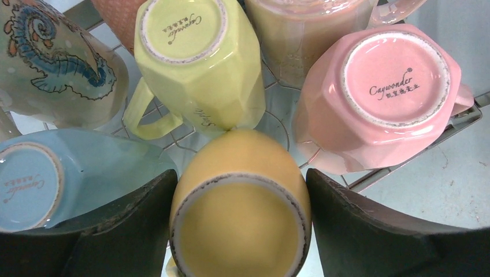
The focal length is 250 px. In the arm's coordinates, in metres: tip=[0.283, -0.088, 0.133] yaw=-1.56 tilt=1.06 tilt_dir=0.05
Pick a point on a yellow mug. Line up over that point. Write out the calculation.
Yellow mug: at (198, 51)
Spot straight below the gripper: (243, 168)
Offset right in the image ~ -0.019 m
Offset up in the image ~ 0.057 m
Image right, in the arm's axes = (cos(yaw), sin(yaw)) = (cos(-1.56), sin(-1.56)) = (0.011, -1.000)
Image up, in the arm's axes = (-sin(yaw), cos(yaw)) = (1.000, 0.011)
Move = offset right * image right + offset up * image up = -0.019 * (0.011, -1.000) + 0.057 * (1.000, 0.011) = (0.057, 0.020) m
Target = tip + move = (0.283, -0.088) + (0.057, 0.020) = (0.340, -0.068) m
Distance to move = sqrt(0.057**2 + 0.020**2) = 0.060 m
Already lined up (within 0.02 m)? 0.060 >= 0.02, so no
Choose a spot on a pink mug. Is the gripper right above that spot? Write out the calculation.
Pink mug: at (383, 92)
Spot straight below the gripper: (243, 168)
Offset right in the image ~ 0.067 m
Offset up in the image ~ 0.031 m
Image right, in the arm's axes = (cos(yaw), sin(yaw)) = (cos(-1.56), sin(-1.56)) = (0.011, -1.000)
Image up, in the arm's axes = (-sin(yaw), cos(yaw)) = (1.000, 0.011)
Move = offset right * image right + offset up * image up = 0.067 * (0.011, -1.000) + 0.031 * (1.000, 0.011) = (0.032, -0.067) m
Target = tip + move = (0.283, -0.088) + (0.032, -0.067) = (0.315, -0.155) m
Distance to move = sqrt(0.032**2 + (-0.067)**2) = 0.074 m
Lined up (within 0.02 m)? 0.074 >= 0.02, so no
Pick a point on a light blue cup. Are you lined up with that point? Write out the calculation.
Light blue cup: at (70, 168)
Spot straight below the gripper: (243, 168)
Offset right in the image ~ -0.084 m
Offset up in the image ~ -0.001 m
Image right, in the arm's axes = (cos(yaw), sin(yaw)) = (cos(-1.56), sin(-1.56)) = (0.011, -1.000)
Image up, in the arm's axes = (-sin(yaw), cos(yaw)) = (1.000, 0.011)
Move = offset right * image right + offset up * image up = -0.084 * (0.011, -1.000) + (-0.001) * (1.000, 0.011) = (-0.002, 0.084) m
Target = tip + move = (0.283, -0.088) + (-0.002, 0.084) = (0.281, -0.004) m
Distance to move = sqrt((-0.002)**2 + 0.084**2) = 0.084 m
Lined up (within 0.02 m)? 0.084 >= 0.02, so no
